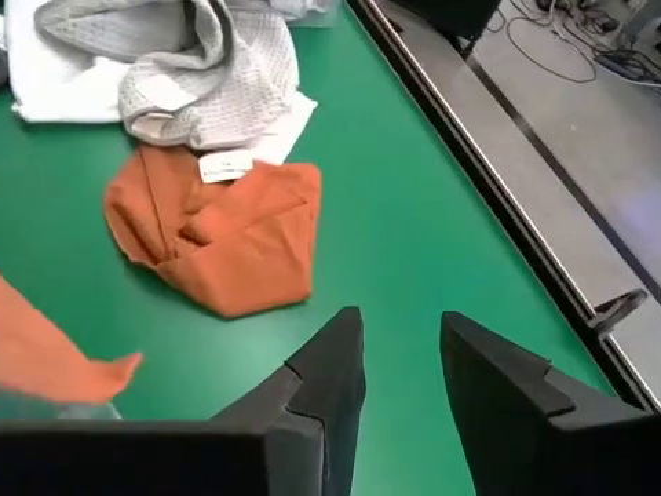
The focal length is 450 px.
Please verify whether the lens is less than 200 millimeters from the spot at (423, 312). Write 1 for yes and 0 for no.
0
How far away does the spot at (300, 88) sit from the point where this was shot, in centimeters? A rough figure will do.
54 centimeters
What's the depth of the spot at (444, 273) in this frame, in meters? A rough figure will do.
0.47 meters
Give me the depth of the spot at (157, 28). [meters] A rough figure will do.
0.47 meters
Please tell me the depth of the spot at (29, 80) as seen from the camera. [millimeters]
443 millimeters
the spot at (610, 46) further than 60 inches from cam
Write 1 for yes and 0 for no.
1
